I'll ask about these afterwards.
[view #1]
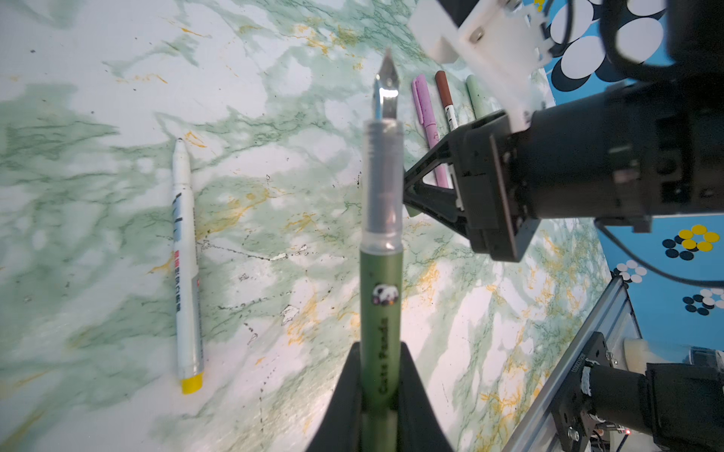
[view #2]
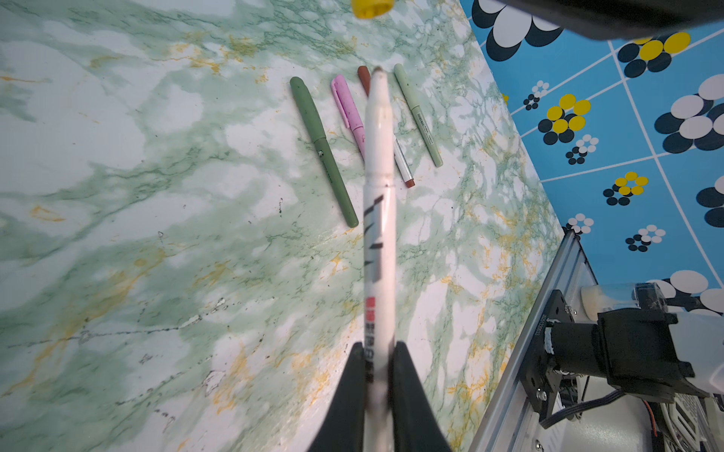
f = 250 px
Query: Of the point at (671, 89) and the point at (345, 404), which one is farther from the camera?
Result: The point at (671, 89) sits farther back.
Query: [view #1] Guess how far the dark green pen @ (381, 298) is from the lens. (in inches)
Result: Looks like 2.5 inches.
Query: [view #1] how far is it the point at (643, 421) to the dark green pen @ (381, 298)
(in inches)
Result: Somewhere around 17.5 inches.
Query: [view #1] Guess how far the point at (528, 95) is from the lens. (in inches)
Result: It's roughly 5.1 inches from the lens.
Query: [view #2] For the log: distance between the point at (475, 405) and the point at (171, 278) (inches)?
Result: Around 11.9 inches, point to point.
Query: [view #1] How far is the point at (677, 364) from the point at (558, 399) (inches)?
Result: Roughly 5.6 inches in a straight line.
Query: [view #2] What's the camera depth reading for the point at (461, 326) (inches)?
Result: I'd say 11.4 inches.
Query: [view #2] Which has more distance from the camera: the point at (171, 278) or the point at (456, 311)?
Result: I'd go with the point at (456, 311).
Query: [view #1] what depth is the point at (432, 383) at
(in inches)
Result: The camera is 8.7 inches from the point at (432, 383).
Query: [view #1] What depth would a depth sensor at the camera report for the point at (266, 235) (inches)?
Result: 6.7 inches.
